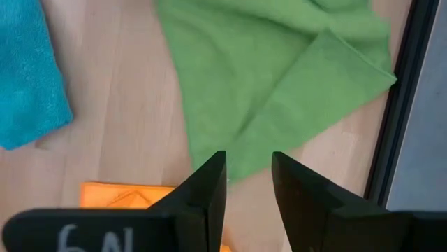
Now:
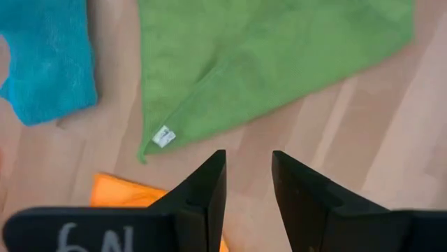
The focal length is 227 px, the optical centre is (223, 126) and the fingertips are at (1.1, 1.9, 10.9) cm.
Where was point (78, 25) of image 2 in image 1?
[45, 54]
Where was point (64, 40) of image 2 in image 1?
[34, 68]
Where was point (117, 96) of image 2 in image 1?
[91, 112]
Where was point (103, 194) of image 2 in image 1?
[91, 200]
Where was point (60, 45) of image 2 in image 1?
[30, 73]
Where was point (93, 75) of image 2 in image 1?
[65, 95]
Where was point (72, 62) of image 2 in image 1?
[44, 87]
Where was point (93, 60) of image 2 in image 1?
[63, 83]
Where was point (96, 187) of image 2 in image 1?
[83, 194]
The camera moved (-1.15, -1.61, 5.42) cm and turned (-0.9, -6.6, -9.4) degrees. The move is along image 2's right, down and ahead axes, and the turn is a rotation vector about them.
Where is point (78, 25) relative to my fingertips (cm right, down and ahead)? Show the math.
In image 1: (45, 54)
Lens distortion: small
With the camera's turn undone = (45, 54) rotated by (0.9, 6.6, 9.4) degrees = (96, 31)
Disparity in x = 96 - 78 = 18 px
Pixels from centre = 96 - 223 = -127 px
Depth = (focal length * move right - pixels from centre * move ahead) / disparity = (227 * (-1.15) - (-127) * 5.42) / 18 = (-261.05 - (-688.34)) / 18 = 427.29 / 18 = 23.7 cm
Right of the camera ≈ -15.4 cm
Down from the camera ≈ -10.7 cm
From the fingertips = (right, down, depth) - fingertips = (-15.4, -10.7, 23.7) - (1.1, 1.9, 10.9) = (-16.5, -12.6, 12.8) cm
Would the fingertips close on that exact spot? no
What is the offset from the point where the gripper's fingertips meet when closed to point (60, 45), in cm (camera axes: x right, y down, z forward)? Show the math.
In image 1: (30, 73)
Lens distortion: small
With the camera's turn undone = (30, 73) rotated by (0.9, 6.6, 9.4) degrees = (81, 47)
Disparity in x = 81 - 60 = 21 px
Pixels from centre = 81 - 223 = -142 px
Depth = (focal length * move right - pixels from centre * move ahead) / disparity = (227 * (-1.15) - (-142) * 5.42) / 21 = (-261.05 - (-769.64)) / 21 = 508.59 / 21 = 24.2 cm
Right of the camera ≈ -17.7 cm
Down from the camera ≈ -8.8 cm
From the fingertips = (right, down, depth) - fingertips = (-17.7, -8.8, 24.2) - (1.1, 1.9, 10.9) = (-18.8, -10.7, 13.3) cm
Would the fingertips close on that exact spot? no
